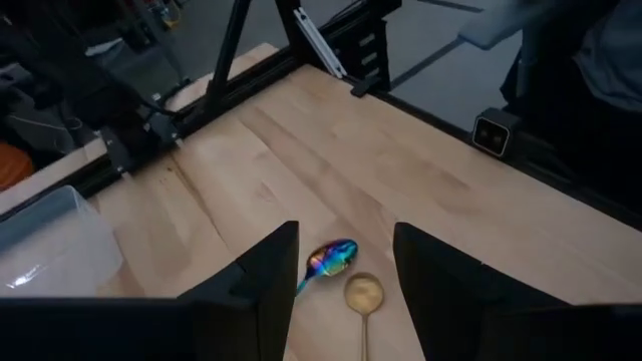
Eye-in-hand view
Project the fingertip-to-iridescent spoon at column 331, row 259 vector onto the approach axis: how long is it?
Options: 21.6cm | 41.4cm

21.6cm

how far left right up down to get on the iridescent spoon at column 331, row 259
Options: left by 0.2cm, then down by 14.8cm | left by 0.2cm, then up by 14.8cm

left by 0.2cm, then down by 14.8cm

